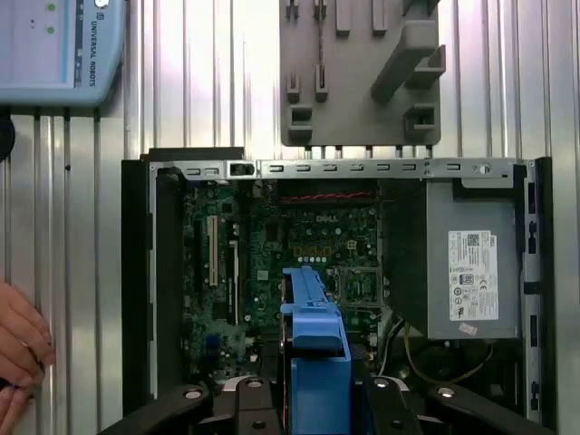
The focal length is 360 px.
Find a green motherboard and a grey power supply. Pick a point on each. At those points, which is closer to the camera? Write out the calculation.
Green motherboard: at (273, 246), depth: about 45.2 cm
Grey power supply: at (471, 263), depth: about 31.1 cm
Comparison: 31.1 < 45.2
Closer: grey power supply
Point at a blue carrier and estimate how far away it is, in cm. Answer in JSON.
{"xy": [313, 340], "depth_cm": 12.9}
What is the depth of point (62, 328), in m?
0.47
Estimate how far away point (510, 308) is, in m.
0.31
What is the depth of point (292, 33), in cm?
46.8
